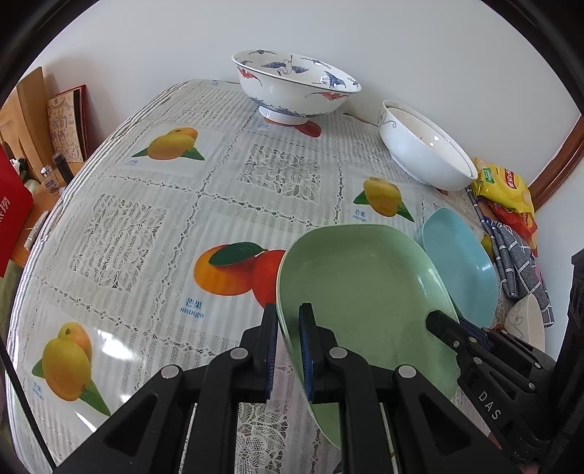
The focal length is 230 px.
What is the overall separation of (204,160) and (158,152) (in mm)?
59

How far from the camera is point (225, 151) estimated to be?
217 mm

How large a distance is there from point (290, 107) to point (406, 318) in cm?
25.2

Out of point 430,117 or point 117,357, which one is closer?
point 117,357

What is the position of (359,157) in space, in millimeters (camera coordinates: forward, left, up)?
(275, -97, 131)

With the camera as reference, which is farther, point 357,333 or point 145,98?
point 145,98

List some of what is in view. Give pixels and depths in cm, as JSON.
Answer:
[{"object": "fruit-print tablecloth", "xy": [146, 237], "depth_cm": 15.2}, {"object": "light blue plate", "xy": [460, 263], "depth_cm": 22.8}, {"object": "green plate", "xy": [361, 292], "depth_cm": 15.9}, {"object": "blue-and-red patterned bowl", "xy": [296, 88], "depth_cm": 19.1}]

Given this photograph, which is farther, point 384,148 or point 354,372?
point 384,148

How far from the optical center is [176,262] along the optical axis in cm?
15.1

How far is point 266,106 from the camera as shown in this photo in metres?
0.235

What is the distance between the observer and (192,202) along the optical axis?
177 mm

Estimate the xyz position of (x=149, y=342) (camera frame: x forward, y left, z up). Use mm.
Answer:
(120, 92, -59)

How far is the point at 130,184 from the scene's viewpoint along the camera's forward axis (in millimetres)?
170

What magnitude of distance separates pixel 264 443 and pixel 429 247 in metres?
0.244

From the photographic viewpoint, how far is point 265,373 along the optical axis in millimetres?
70

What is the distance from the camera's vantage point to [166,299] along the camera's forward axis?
0.137m

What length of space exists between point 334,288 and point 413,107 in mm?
421

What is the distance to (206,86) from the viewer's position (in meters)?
0.296
